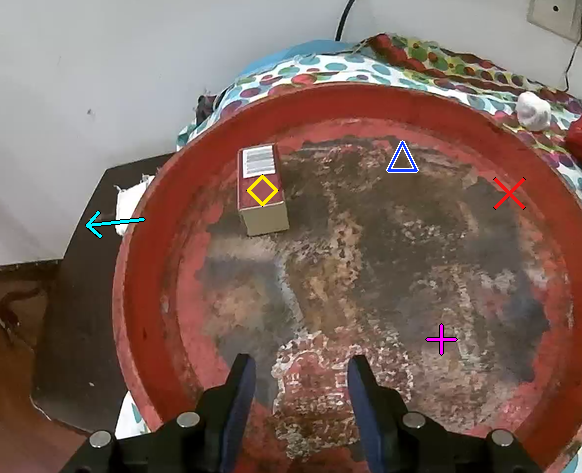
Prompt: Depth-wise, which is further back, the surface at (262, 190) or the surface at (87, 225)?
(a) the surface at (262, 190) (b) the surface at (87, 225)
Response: (b) the surface at (87, 225)

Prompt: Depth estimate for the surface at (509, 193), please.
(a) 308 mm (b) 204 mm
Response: (b) 204 mm

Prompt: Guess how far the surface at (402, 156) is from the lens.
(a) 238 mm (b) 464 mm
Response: (a) 238 mm

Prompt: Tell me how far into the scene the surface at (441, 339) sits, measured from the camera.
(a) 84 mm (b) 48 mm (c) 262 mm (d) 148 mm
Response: (d) 148 mm

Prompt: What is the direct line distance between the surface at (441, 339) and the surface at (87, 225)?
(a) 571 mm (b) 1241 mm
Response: (a) 571 mm

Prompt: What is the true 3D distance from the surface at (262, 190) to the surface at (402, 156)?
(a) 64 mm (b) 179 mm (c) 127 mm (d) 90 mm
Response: (c) 127 mm

